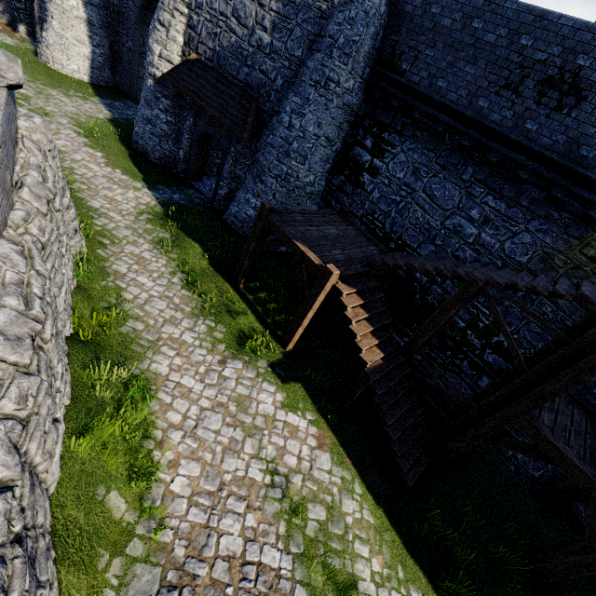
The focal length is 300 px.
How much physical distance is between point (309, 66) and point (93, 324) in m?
10.6

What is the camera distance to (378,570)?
597cm

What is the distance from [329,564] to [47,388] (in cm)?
572

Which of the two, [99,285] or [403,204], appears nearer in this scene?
[99,285]

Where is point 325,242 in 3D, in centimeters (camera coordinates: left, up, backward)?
(-83, 167, -899)

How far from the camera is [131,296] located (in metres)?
8.48

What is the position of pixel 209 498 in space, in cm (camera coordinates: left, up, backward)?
(167, -381, -565)

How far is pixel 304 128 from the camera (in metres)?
10.8

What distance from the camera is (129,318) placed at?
7910 mm

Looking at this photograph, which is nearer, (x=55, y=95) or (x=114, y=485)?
(x=114, y=485)

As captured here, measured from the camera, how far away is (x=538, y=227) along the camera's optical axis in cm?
869

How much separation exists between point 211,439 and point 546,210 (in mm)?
10619

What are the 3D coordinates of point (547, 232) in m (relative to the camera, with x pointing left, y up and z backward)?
(-7.17, 1.89, -8.58)

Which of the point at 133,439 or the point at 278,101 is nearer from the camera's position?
the point at 133,439

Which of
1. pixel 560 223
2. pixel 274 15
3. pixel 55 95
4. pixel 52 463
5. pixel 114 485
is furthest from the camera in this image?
pixel 55 95

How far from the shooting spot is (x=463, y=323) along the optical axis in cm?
1058

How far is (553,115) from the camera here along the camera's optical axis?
25.3 feet

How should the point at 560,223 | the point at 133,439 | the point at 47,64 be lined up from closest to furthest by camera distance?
the point at 133,439, the point at 560,223, the point at 47,64

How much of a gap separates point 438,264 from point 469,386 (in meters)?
5.36

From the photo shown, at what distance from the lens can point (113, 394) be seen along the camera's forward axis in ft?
19.2

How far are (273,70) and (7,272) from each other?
11655mm

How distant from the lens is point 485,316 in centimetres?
1005

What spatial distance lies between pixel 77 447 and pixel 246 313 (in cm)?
578
